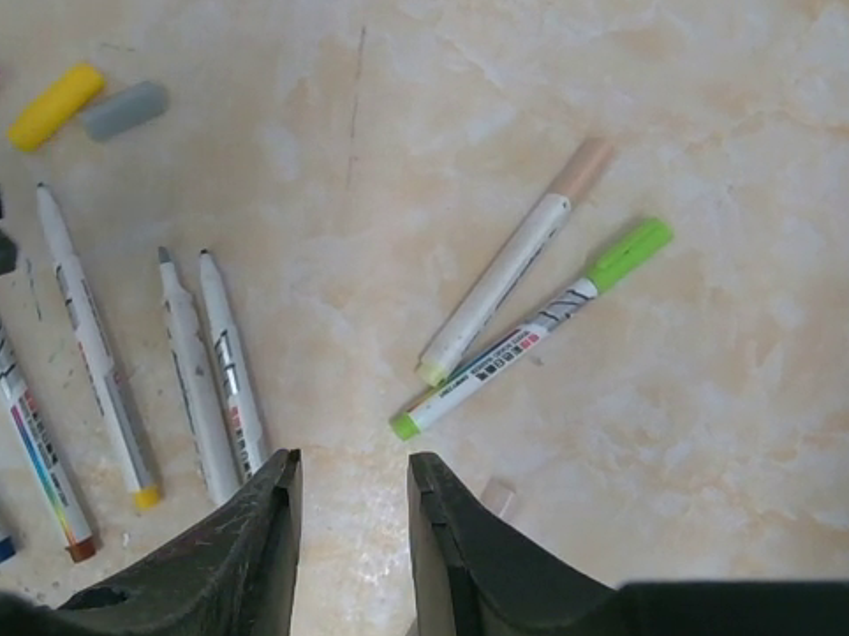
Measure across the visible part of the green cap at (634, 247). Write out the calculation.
Real span ≈ 4.0 cm
Edges: (592, 281), (666, 224)
Apparent span = √((666 − 592)² + (281 − 224)²) = 93 px
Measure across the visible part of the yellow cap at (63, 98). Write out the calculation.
Real span ≈ 4.1 cm
Edges: (15, 143), (95, 69)
Apparent span = √((95 − 15)² + (143 − 69)²) = 109 px
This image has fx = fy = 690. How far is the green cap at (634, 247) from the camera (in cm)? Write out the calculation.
Distance from the camera = focal length × real span / apparent span = 690 × 4.0 / 93 = 29.7 cm
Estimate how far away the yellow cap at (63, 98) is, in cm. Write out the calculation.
Distance from the camera = focal length × real span / apparent span = 690 × 4.1 / 109 = 26.0 cm
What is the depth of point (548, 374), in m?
0.289
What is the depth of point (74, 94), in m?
0.259
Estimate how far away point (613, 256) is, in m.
0.281
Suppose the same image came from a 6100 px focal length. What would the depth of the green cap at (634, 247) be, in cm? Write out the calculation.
Distance from the camera = focal length × real span / apparent span = 6100 × 4.0 / 93 = 262.4 cm
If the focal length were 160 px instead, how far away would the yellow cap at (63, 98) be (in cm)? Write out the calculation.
Distance from the camera = focal length × real span / apparent span = 160 × 4.1 / 109 = 6.0 cm
